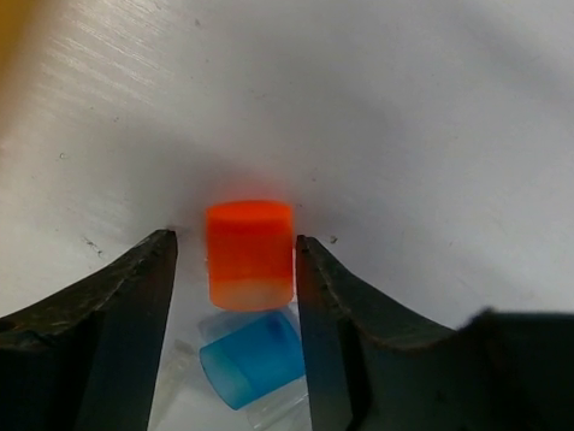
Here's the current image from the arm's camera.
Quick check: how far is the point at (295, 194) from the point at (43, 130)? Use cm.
7.8 centimetres
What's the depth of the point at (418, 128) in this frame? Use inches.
5.7 inches
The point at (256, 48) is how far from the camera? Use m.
0.130 metres
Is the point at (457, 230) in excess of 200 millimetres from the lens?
no
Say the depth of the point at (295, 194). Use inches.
5.9 inches
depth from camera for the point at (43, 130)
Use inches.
5.2 inches
